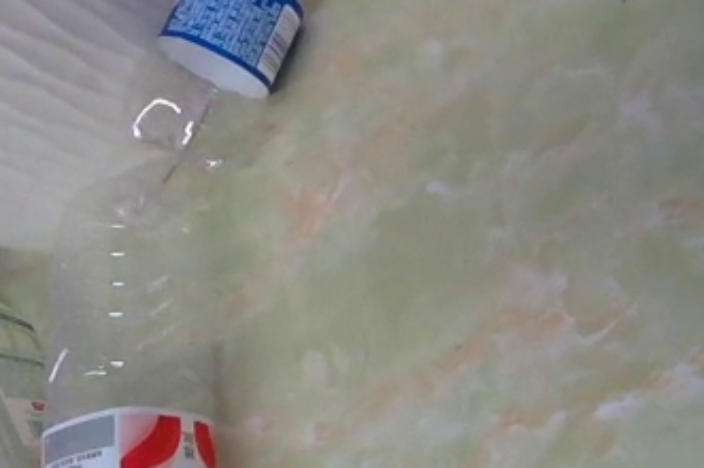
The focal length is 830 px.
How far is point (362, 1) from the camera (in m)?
0.39
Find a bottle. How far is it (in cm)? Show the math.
Location: (128, 443)
Edges: (45, 441), (213, 441)
Size in the image = 213 − 45 = 168 px
Real size ≈ 6.5 cm
Distance = focal length × real size / size in the image = 830 × 6.5 / 168 = 32.1 cm
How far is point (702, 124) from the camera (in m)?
0.27
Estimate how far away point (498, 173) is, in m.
0.31
